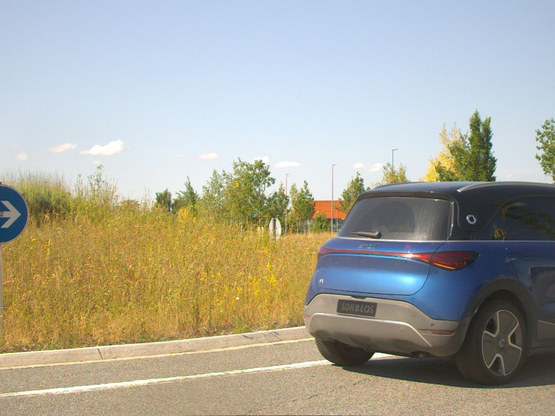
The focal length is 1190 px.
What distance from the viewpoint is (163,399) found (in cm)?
885

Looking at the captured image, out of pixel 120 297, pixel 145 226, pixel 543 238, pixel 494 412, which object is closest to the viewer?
pixel 494 412

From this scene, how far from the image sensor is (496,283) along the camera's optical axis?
30.3 ft

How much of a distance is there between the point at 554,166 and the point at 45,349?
42705 millimetres

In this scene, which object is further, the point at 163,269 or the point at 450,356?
the point at 163,269

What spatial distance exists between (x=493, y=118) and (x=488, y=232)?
50.2m

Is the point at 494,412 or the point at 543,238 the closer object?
the point at 494,412

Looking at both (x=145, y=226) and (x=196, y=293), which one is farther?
(x=145, y=226)

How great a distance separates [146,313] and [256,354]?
1722 millimetres

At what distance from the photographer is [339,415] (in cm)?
828

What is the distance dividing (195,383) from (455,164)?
6693 centimetres

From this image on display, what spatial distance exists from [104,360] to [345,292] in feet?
9.33

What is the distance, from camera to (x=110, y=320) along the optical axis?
1236 cm

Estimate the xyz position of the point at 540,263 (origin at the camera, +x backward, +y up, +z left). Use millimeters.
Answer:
(-9647, -452, -2133)

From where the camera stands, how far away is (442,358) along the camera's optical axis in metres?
8.89

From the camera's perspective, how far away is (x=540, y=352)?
9.63 metres

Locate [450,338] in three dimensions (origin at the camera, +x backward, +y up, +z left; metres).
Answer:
(-8.92, -0.97, -1.29)

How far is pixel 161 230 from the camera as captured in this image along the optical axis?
2014 cm

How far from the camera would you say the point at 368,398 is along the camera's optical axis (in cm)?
884

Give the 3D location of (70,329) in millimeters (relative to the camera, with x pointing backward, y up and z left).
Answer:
(-11702, -1191, 2035)

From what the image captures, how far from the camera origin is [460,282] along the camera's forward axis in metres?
8.91

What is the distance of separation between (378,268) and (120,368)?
2741 mm

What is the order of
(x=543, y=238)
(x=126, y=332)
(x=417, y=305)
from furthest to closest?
(x=126, y=332) > (x=543, y=238) > (x=417, y=305)
